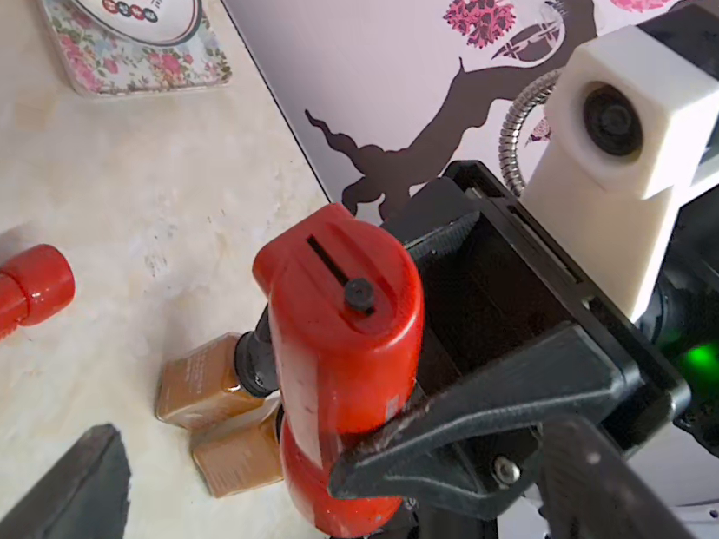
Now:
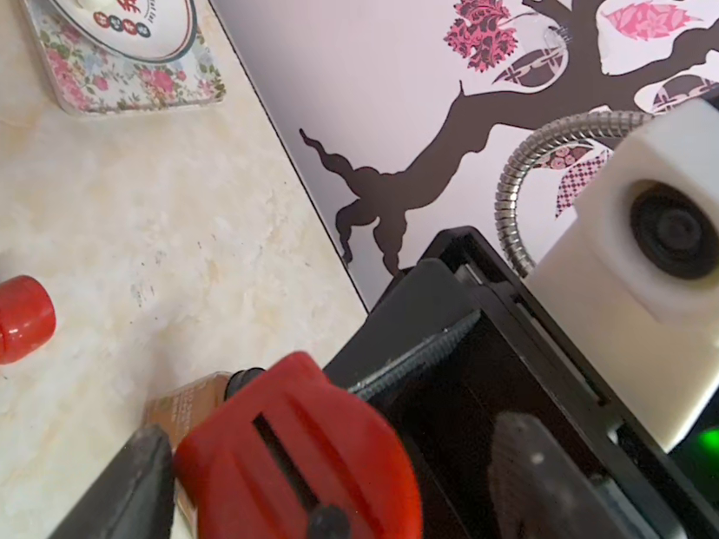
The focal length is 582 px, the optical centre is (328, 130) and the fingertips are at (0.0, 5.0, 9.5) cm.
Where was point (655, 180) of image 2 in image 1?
[596, 81]
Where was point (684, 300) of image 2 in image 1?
[622, 170]
